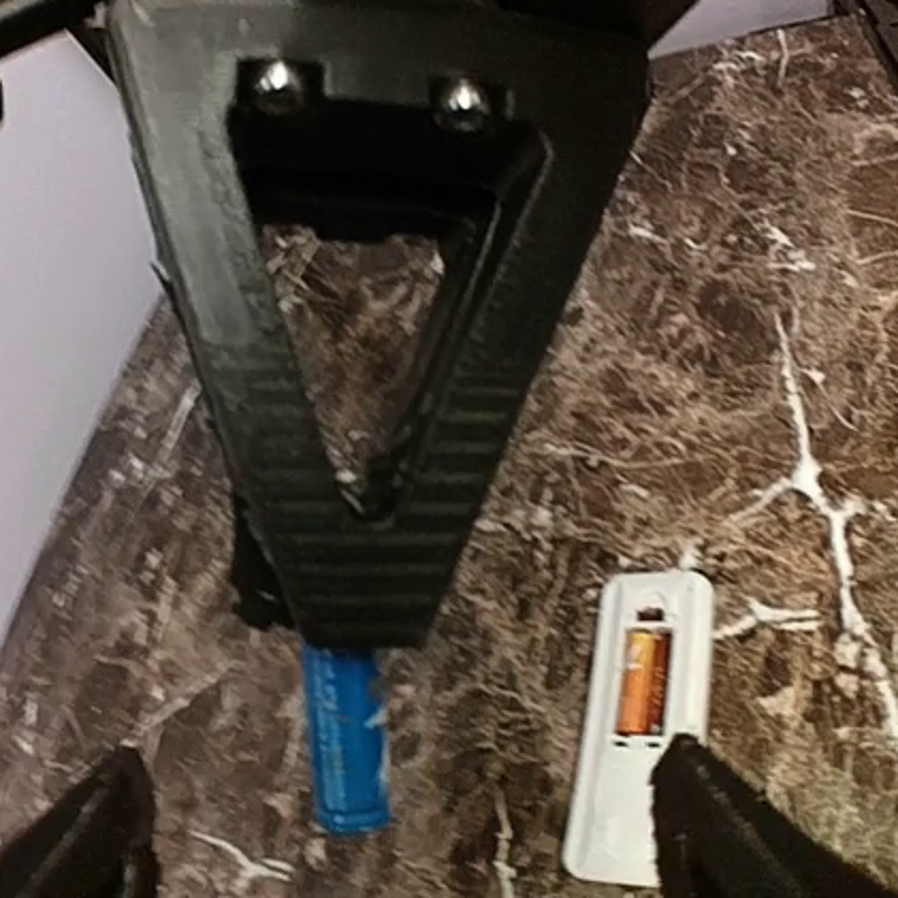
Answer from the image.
The gripper's remaining advance to be level with the orange battery @ (647,645) is 14.9 cm.
Aligning the claw with the blue battery @ (348,715) in the gripper's frame takes 0.7 cm to the left and 1.9 cm up.
In the photo, the orange battery @ (647,645) is found to the right of the gripper.
